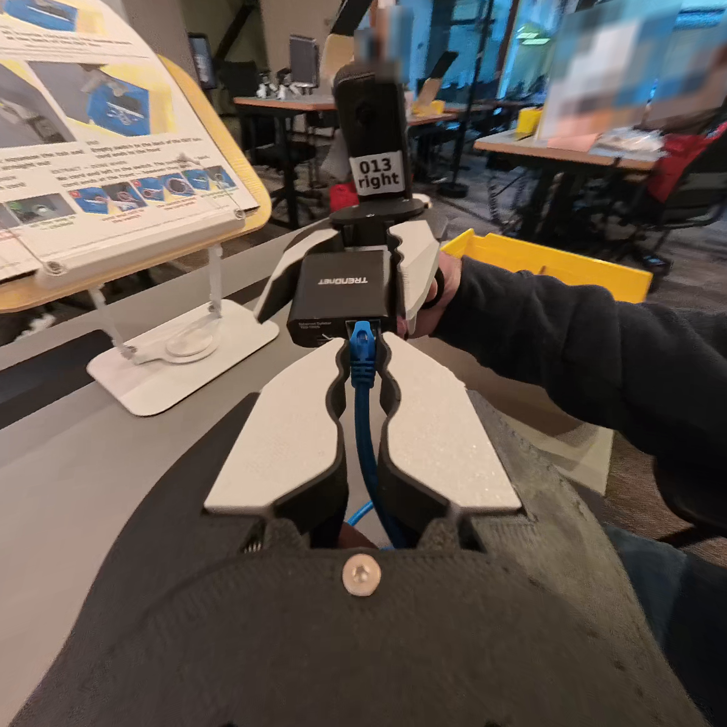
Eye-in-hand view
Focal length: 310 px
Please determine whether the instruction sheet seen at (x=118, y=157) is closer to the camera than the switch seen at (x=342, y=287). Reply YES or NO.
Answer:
NO.
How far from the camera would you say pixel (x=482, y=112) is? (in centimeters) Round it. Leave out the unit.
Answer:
431
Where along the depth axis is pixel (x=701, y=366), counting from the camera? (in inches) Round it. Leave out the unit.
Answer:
9
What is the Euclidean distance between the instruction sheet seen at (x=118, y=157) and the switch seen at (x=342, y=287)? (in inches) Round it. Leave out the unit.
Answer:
14
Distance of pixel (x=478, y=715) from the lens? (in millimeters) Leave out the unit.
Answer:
37
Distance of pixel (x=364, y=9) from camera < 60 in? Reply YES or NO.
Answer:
NO.
